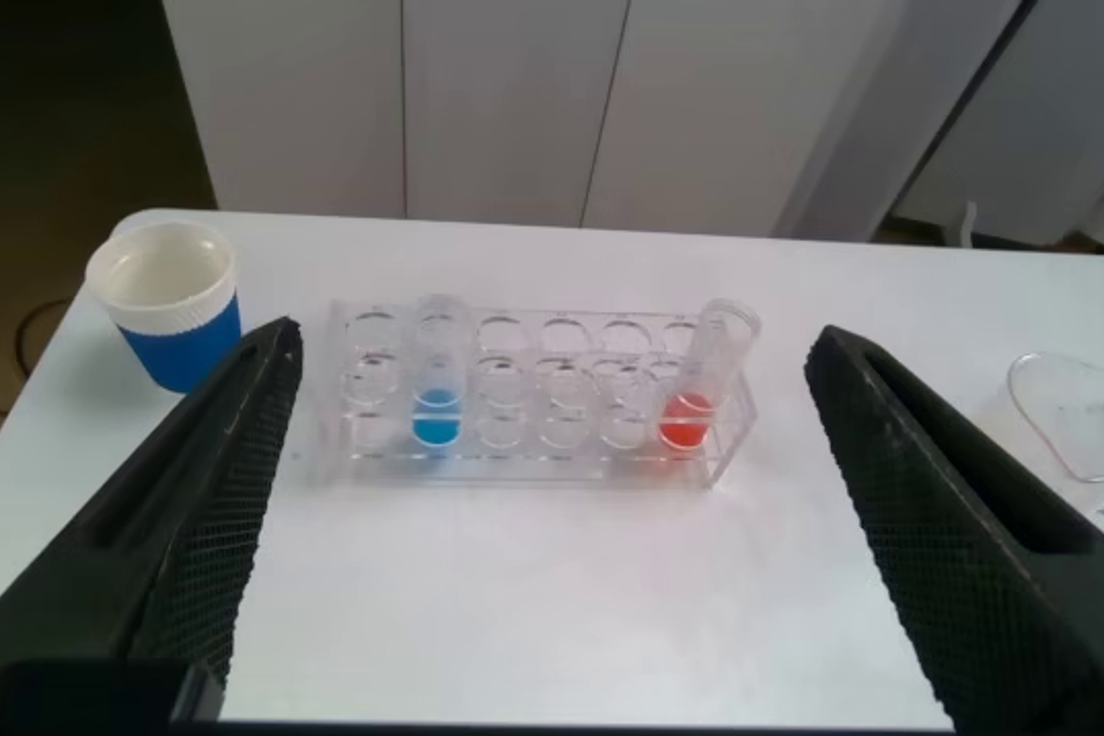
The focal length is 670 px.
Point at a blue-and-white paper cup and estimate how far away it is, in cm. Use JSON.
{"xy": [159, 278], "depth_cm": 38.7}
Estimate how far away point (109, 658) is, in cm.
6.2
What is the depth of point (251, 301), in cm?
48.3
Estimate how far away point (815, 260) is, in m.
0.559
